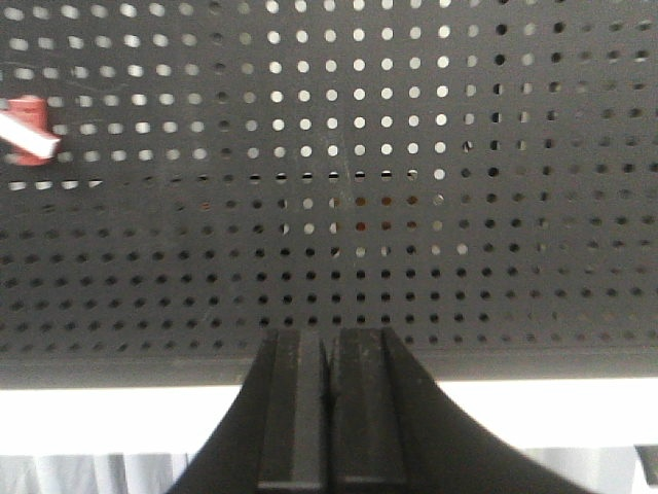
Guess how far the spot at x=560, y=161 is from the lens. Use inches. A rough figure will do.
12 inches
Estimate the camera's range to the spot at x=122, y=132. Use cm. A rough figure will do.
30 centimeters
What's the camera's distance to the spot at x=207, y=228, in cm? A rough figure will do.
32 centimeters
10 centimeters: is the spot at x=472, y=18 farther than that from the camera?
yep
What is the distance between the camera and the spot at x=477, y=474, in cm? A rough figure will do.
6 centimeters
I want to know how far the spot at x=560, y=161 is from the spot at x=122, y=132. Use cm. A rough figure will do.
26 centimeters
